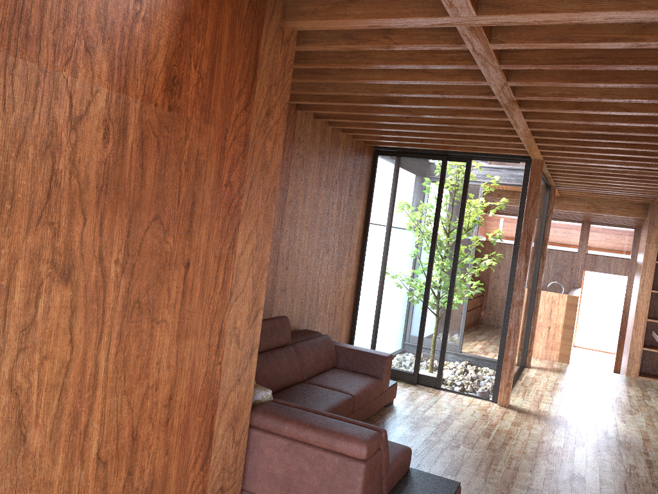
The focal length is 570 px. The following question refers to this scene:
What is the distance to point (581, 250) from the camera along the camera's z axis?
10021 millimetres

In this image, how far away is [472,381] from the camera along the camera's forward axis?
660 cm

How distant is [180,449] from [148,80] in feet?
4.42

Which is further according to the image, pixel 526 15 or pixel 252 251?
pixel 252 251

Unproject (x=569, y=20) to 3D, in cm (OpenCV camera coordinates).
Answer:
(83, -82, 204)

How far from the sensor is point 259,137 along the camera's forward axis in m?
2.37

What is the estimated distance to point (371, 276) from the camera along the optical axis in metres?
5.86

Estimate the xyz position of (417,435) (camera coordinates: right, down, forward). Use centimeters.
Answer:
(58, 137, 422)

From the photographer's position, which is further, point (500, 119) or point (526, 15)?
point (500, 119)

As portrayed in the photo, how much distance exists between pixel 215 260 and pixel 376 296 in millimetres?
3757

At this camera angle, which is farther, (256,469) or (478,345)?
(478,345)

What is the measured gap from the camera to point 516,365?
6.44 m

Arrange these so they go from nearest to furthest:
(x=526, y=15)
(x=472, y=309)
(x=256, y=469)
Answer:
1. (x=526, y=15)
2. (x=256, y=469)
3. (x=472, y=309)

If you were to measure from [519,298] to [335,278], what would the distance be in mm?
1713

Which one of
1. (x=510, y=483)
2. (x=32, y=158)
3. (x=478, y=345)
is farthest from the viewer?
(x=478, y=345)

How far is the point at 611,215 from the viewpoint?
314 inches

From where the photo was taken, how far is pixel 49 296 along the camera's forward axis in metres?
1.54

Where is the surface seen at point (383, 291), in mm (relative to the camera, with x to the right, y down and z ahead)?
(459, 422, 5811)

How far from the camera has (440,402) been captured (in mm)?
5162

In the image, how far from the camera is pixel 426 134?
4.79 m

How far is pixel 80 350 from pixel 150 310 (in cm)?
29

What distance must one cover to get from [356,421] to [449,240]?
319 centimetres

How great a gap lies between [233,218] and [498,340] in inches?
295
